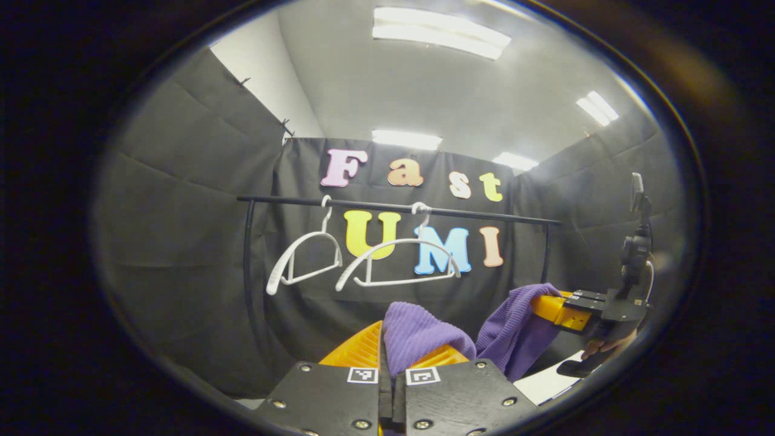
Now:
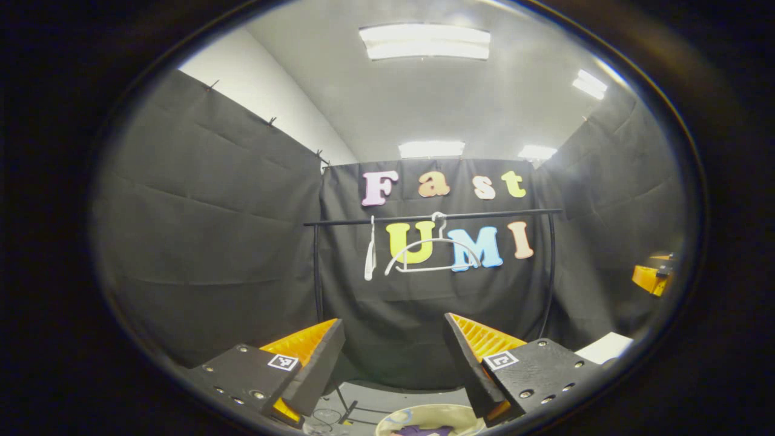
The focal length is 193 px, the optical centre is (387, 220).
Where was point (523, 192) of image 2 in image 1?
[499, 197]
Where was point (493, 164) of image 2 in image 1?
[473, 163]
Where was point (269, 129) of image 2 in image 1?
[238, 89]
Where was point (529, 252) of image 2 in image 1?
[499, 260]
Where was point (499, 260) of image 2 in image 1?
[467, 266]
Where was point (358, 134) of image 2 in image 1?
[333, 113]
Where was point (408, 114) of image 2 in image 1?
[391, 99]
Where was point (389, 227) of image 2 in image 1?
[347, 214]
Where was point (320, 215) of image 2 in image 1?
[271, 190]
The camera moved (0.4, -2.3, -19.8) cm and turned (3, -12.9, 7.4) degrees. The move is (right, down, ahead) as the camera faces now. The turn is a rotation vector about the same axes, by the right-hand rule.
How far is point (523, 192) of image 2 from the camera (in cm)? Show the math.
In image 1: (499, 197)
Lens distortion: too large to triangulate
Estimated depth ≈ 115.6 cm
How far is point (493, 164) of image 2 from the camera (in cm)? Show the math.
In image 1: (473, 163)
Lens distortion: too large to triangulate
Estimated depth ≈ 129.1 cm
